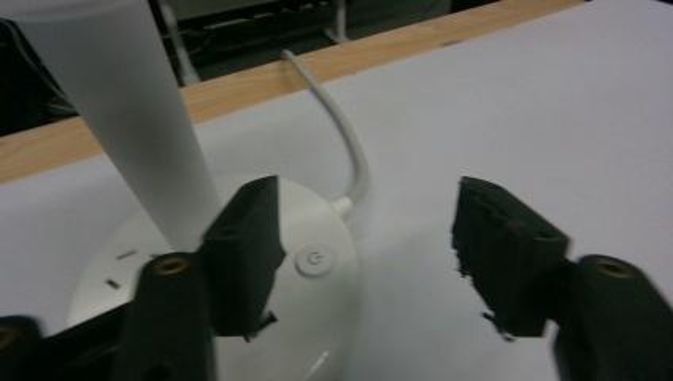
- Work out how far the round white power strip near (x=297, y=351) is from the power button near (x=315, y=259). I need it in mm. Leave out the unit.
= 36
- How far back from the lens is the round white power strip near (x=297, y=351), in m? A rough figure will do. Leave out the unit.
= 0.12
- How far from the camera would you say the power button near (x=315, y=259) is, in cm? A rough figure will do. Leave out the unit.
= 14
